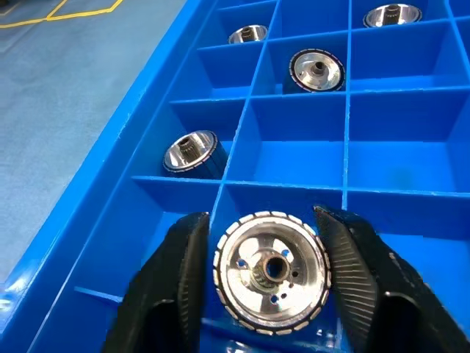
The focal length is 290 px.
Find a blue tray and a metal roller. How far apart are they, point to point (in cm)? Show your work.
Blue tray: pixel (377, 148), depth ≈ 17.1 cm
Metal roller: pixel (273, 276), depth ≈ 9.6 cm
Offset in the image plane ≈ 8.7 cm
Depth offset = 17.1 - 9.6 = 7.5 cm
Total distance = √(offset in the image plane² + depth offset²) = √(8.7² + 7.5²) = 11.5 cm
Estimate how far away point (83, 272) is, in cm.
11.8
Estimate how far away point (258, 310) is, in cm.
9.2
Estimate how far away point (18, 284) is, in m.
0.102
